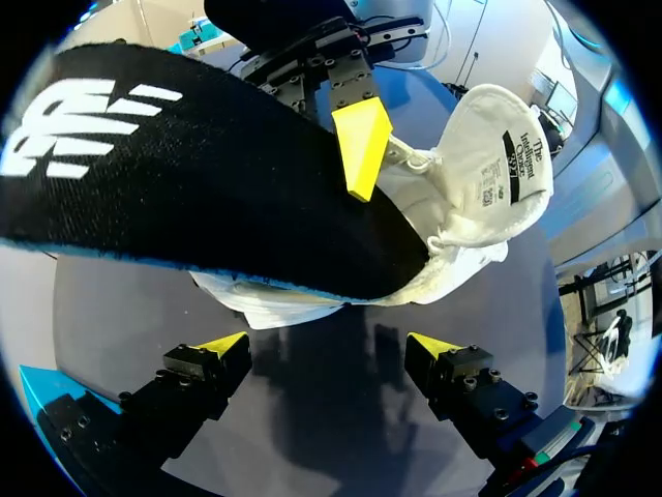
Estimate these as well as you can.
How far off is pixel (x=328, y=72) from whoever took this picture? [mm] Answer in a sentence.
Pixel (x=328, y=72) appears at a camera distance of 79 mm.
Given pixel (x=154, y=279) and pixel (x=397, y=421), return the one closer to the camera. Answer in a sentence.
In the comparison between pixel (x=154, y=279) and pixel (x=397, y=421), the closer to the camera is pixel (x=397, y=421).
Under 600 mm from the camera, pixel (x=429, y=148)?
Yes.
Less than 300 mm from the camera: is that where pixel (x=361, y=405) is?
Yes.
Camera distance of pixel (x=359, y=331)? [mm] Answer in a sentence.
The camera is separated from pixel (x=359, y=331) by 181 mm.
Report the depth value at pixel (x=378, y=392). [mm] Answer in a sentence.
Pixel (x=378, y=392) appears at a camera distance of 161 mm.
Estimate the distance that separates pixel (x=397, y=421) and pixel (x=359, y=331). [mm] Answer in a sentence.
Going straight from pixel (x=397, y=421) to pixel (x=359, y=331) covers 99 mm.
